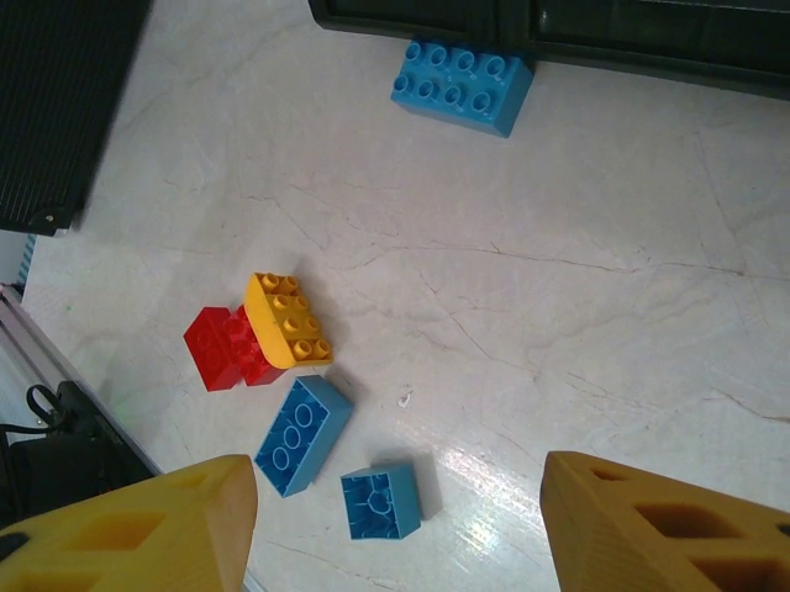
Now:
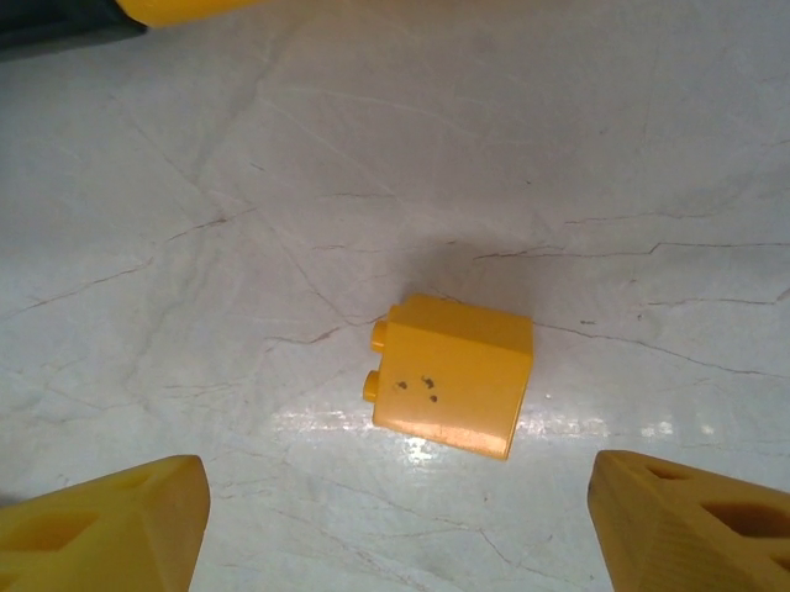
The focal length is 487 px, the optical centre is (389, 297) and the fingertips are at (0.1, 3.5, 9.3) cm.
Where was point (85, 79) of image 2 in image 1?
[679, 109]
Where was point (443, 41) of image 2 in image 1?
out of view
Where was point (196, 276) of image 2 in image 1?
[674, 304]
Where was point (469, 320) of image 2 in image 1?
out of view
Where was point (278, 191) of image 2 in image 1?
out of view
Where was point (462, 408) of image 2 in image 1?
out of view
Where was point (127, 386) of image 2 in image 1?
[528, 353]
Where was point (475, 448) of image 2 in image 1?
out of view
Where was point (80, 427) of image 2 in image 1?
[457, 360]
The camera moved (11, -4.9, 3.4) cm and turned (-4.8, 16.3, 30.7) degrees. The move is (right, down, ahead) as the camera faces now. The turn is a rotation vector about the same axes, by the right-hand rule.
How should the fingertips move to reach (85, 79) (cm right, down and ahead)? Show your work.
Match in image 1: (679, 109)
Lens distortion: small
Without the rotation = (679, 109) rotated by (4.8, -16.3, -30.7) degrees = (394, -2)
Shift in x = 394 - 85 = 309 px
Pixels from centre = 394 - 389 = 5 px
Depth = (focal length * move right - pixels from centre * move ahead) / shift = (487 * 11 - 5 * 3.4) / 309 = (5357 - 17) / 309 = 5340 / 309 = 17.3 cm
Right of the camera ~ -10.9 cm
Down from the camera ~ -7.9 cm
From the fingertips = (right, down, depth) - fingertips = (-10.9, -7.9, 17.3) - (0.1, 3.5, 9.3) = (-11.0, -11.4, 8.0) cm
If I closed now, would that point be between the fingertips? no
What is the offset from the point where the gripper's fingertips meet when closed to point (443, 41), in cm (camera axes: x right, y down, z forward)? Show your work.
Match in image 1: out of view, so can't triangulate
Estimated depth ~ 13.6 cm
Right of the camera = (x - centre x) * depth / focal length = (443 - 389) * 13.6 / 487 = 1.5 cm
Down from the camera = (y - centre y) * depth / focal length = (41 - 297) * 13.6 / 487 = -7.1 cm
From the fingertips = (right, down, depth) - fingertips = (1.5, -7.1, 13.6) - (0.1, 3.5, 9.3) = (1.4, -10.6, 4.3) cm
If I closed now, would that point be between the fingertips? no
